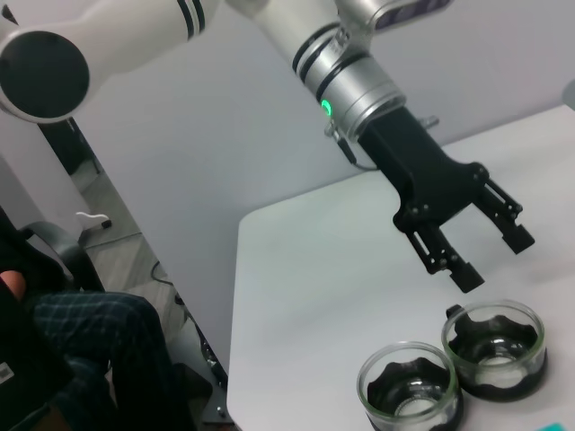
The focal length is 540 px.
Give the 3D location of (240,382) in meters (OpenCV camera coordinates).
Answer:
(-0.053, 0.165, 0.547)

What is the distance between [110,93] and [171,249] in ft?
0.87

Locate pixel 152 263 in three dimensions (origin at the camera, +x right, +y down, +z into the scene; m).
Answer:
(-0.663, 0.215, 2.567)

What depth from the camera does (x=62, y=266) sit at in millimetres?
1765

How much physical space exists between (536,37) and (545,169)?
205mm

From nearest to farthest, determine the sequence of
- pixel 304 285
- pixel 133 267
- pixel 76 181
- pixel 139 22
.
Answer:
pixel 139 22, pixel 304 285, pixel 133 267, pixel 76 181

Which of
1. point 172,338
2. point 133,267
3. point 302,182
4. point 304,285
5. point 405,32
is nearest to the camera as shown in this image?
point 304,285

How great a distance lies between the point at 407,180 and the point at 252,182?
1.324ft

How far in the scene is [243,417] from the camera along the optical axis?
0.51 metres

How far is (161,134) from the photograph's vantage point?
30.49 inches

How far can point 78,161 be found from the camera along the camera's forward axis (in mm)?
3876

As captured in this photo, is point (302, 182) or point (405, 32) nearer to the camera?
point (405, 32)

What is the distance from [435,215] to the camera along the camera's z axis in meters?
0.45

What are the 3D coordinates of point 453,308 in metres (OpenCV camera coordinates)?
(0.137, 0.078, 0.468)

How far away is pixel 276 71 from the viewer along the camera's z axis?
73.2 centimetres

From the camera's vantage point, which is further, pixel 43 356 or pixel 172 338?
pixel 172 338

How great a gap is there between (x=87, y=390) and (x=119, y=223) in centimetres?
202.9

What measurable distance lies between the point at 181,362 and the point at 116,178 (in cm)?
110.8

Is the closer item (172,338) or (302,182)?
(302,182)

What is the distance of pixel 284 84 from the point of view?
0.74m

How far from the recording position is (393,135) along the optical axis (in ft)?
1.50

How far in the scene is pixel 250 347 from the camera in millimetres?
585

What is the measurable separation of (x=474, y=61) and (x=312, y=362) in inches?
18.79
